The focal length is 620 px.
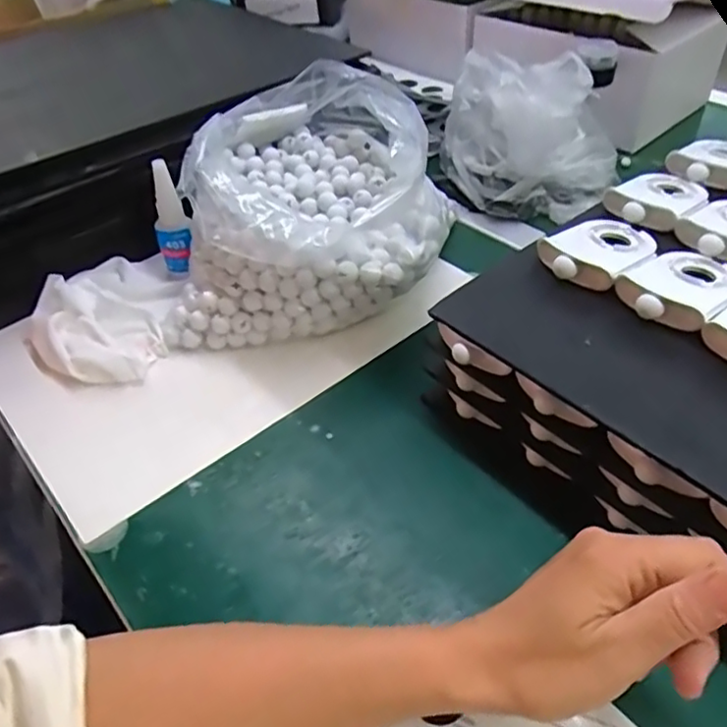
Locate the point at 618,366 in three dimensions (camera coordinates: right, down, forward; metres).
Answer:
(0.147, 0.002, 0.357)

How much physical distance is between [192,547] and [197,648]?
9.7 cm

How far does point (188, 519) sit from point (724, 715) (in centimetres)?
30.8

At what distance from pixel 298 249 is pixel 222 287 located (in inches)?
3.84

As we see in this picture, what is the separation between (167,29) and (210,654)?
861mm

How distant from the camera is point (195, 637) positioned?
0.30 m

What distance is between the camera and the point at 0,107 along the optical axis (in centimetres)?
61.3

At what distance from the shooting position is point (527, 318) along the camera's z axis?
38.4 centimetres

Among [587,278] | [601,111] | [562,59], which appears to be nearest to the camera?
[587,278]

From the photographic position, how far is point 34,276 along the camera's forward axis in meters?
0.54

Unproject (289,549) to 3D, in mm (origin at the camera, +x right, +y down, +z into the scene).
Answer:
(-45, 113, 376)

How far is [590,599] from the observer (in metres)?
0.25

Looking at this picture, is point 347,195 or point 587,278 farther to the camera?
point 347,195

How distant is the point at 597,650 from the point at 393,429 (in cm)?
23.0

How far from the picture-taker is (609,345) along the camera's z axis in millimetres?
373

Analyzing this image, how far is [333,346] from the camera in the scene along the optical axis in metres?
0.51

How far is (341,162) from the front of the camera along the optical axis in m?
0.57

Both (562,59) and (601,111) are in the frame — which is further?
(601,111)

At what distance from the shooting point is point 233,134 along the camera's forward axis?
0.57m

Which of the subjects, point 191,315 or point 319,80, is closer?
point 191,315

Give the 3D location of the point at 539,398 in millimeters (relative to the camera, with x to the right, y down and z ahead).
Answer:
(104, 21, 365)

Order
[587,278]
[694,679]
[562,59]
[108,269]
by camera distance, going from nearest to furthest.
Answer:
[694,679]
[587,278]
[108,269]
[562,59]

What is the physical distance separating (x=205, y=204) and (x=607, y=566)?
40.9 centimetres
